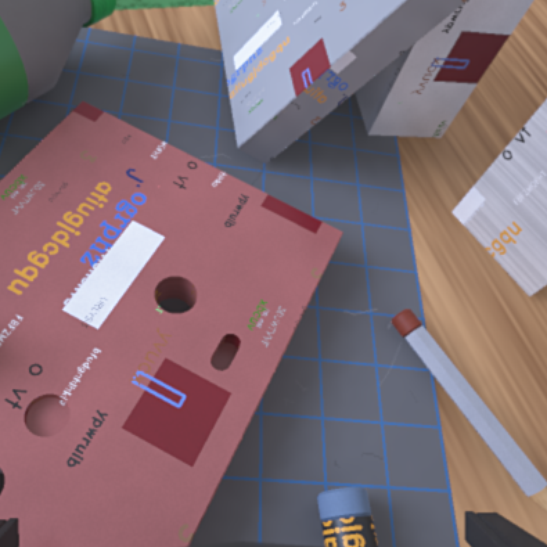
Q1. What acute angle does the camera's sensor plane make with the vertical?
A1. roughly 56°

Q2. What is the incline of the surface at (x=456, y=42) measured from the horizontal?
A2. roughly 90°

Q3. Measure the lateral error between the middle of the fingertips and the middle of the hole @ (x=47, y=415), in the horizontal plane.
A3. roughly 6cm

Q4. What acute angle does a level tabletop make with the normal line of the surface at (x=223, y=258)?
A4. roughly 90°

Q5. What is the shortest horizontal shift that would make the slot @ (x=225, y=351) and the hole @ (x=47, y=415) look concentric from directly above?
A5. roughly 6cm

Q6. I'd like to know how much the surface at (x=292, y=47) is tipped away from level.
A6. roughly 57°

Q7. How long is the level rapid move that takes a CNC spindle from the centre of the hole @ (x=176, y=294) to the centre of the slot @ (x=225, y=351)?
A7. roughly 3cm

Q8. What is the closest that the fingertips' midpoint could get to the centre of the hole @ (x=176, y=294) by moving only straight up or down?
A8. roughly 8cm

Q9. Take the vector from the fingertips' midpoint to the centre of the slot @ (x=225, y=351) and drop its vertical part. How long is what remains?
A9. roughly 6cm

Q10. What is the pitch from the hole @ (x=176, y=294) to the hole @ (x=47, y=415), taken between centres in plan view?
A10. roughly 6cm

